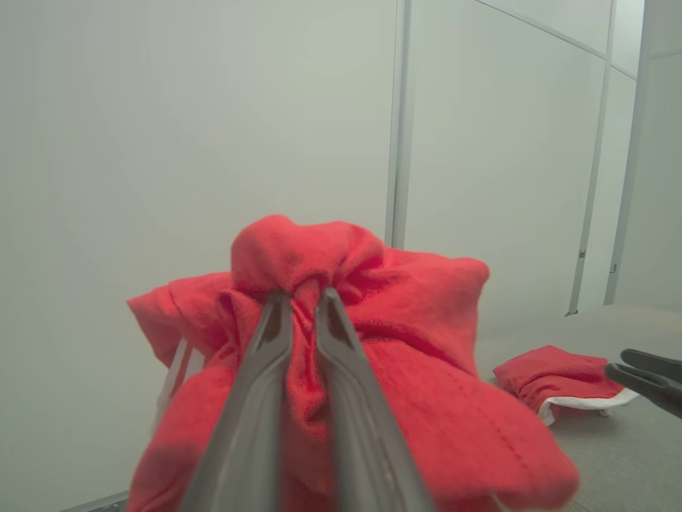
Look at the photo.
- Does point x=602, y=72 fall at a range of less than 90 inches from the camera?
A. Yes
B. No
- A
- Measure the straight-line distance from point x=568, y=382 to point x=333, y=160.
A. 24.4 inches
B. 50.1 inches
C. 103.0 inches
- A
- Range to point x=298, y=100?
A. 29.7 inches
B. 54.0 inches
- A
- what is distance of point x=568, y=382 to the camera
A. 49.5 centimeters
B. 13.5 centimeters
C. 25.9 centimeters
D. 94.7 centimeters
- A
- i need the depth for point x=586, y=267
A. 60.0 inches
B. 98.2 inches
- A
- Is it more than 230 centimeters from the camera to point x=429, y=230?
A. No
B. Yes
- A
